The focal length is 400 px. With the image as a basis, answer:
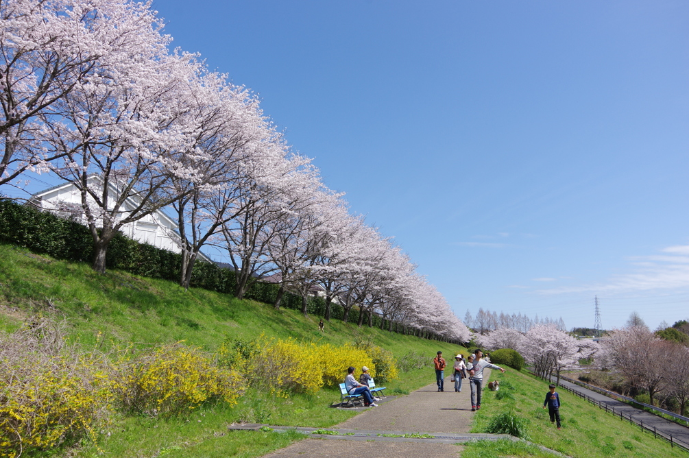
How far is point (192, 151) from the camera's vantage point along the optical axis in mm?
17035

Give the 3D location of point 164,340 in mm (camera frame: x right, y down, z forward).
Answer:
(-5888, 3639, 13149)

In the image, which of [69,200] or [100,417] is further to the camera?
[69,200]

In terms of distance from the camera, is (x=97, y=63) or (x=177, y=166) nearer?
(x=97, y=63)

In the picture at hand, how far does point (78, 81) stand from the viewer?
39.1 feet

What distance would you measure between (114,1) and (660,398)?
56836mm

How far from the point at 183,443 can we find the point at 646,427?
32.5m

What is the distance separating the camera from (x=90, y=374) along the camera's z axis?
6.81m

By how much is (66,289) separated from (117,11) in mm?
9419

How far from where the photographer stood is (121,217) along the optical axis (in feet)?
57.7

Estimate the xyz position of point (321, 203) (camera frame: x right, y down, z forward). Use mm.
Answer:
(-1517, -1713, 26952)

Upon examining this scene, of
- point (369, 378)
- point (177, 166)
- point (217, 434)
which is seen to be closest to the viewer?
point (217, 434)

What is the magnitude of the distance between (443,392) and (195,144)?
48.8ft

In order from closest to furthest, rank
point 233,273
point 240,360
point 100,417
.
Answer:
1. point 100,417
2. point 240,360
3. point 233,273

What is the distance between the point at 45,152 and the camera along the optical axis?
12.4 metres

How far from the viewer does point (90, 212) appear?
50.4ft

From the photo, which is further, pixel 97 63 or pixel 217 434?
pixel 97 63

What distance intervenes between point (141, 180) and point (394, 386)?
49.1ft

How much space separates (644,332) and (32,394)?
63.8 meters

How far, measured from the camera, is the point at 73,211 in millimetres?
15208

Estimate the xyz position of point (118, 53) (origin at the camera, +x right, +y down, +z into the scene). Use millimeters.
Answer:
(-7387, -5738, 13162)

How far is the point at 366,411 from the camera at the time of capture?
11718 mm

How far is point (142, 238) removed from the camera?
3635 centimetres
